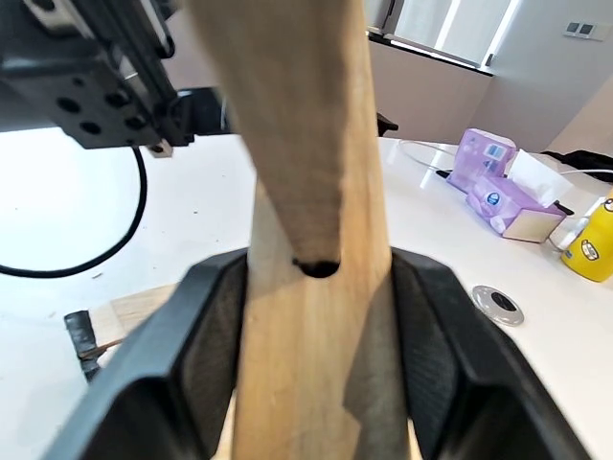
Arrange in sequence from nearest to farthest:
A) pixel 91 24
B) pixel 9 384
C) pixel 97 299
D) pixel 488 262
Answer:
1. pixel 91 24
2. pixel 9 384
3. pixel 97 299
4. pixel 488 262

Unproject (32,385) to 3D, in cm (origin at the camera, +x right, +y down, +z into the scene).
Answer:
(-16.1, 8.2, 16.5)

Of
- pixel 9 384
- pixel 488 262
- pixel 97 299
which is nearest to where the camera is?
pixel 9 384

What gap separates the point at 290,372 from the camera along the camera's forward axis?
0.074 metres

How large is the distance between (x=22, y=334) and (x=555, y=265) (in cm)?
62.3

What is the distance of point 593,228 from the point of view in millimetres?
429

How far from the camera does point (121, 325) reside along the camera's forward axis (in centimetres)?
19.6

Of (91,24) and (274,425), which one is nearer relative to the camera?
(274,425)

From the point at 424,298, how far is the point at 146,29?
6.03 inches

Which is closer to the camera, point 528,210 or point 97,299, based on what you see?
point 97,299

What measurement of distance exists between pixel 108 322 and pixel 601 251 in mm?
602

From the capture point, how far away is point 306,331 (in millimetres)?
76

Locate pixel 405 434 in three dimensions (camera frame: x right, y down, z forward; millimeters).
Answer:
(23, 46, 70)

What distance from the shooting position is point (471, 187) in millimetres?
601

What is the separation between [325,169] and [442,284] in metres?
0.040

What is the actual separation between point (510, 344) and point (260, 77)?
6.4 cm

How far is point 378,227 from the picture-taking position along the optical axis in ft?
0.278

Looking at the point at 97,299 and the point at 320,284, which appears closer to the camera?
the point at 320,284

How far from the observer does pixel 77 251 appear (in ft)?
0.811

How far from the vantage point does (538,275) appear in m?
0.412

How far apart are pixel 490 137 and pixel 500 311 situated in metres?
0.392

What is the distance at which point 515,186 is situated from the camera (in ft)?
1.677

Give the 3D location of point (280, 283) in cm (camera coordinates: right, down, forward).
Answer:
(-0.9, 1.1, 8.1)
